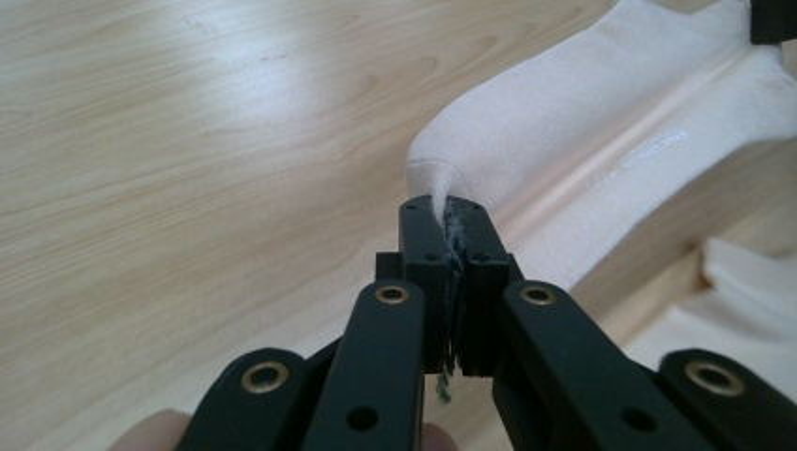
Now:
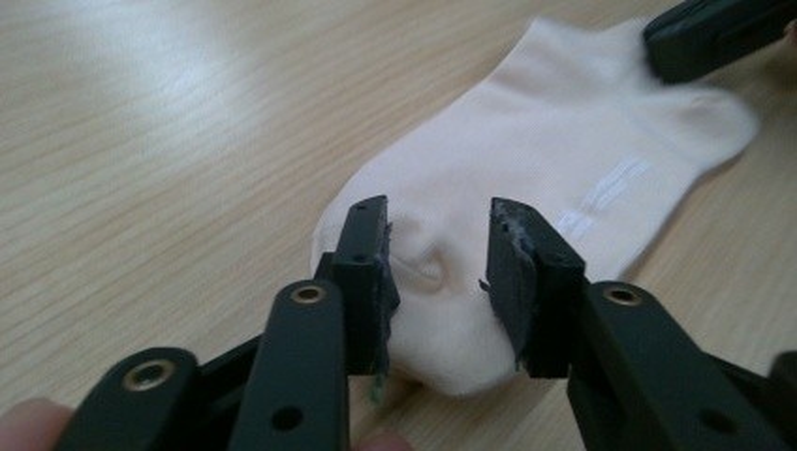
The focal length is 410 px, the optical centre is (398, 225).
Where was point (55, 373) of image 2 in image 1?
out of view
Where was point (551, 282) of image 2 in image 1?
on the gripper
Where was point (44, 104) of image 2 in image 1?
[240, 272]
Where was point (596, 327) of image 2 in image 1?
on the gripper
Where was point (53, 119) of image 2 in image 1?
[249, 292]
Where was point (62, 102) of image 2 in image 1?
[256, 271]
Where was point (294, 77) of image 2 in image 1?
hidden
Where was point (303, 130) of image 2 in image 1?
hidden
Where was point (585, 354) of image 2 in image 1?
on the gripper
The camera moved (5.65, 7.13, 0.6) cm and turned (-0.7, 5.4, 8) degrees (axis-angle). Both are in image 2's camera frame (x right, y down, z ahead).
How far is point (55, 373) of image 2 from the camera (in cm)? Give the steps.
Match in image 1: out of view, so can't triangulate
Estimated depth ≈ 10.0 cm
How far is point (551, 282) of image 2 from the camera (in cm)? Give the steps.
Match in image 1: it moves with the camera, so can't triangulate
Estimated depth ≈ 7.2 cm
